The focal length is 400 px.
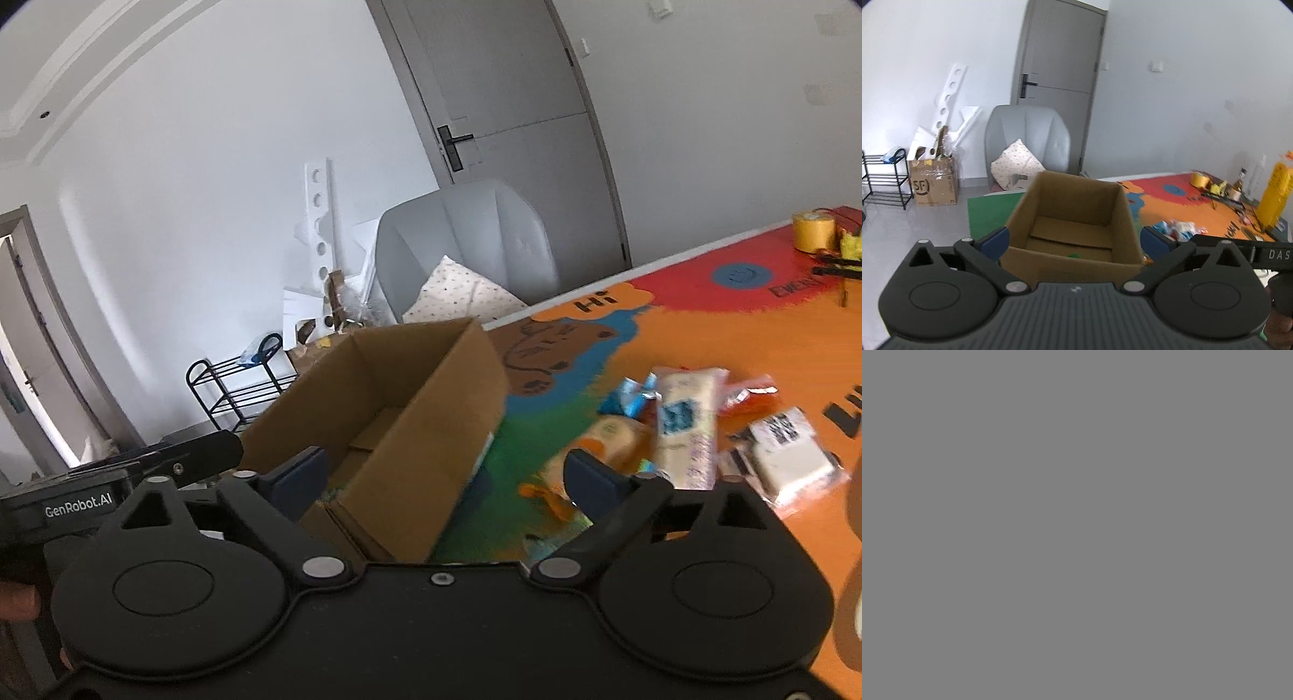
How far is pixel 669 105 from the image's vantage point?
1.085 m

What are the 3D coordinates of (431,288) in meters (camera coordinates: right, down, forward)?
(-0.032, -0.179, 1.065)

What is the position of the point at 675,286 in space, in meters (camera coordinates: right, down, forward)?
(0.317, -0.094, 0.478)

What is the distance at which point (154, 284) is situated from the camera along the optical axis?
6.174 ft

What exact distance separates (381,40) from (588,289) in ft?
5.719

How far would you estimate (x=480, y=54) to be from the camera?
153.1 cm

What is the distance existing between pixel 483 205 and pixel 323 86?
119.8cm

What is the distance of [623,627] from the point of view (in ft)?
0.133

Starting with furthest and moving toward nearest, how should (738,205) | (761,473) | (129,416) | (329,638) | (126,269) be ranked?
(129,416), (126,269), (738,205), (761,473), (329,638)

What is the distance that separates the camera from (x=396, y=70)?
1.547 meters

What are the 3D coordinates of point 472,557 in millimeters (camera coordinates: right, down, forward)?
(20, 139, 252)

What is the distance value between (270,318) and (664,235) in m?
2.002

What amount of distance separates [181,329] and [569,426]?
2361mm

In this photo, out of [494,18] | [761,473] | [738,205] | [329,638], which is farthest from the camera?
[494,18]

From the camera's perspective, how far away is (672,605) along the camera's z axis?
42 millimetres

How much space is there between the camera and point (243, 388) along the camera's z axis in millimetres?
2169

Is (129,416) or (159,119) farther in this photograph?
(129,416)

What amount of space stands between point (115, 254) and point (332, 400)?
7.876 ft

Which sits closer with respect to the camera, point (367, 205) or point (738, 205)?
point (738, 205)

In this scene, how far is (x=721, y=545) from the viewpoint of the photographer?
53mm

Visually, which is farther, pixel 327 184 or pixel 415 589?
pixel 327 184

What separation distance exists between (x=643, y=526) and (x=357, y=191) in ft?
6.426

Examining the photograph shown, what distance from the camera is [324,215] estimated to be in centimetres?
175.8
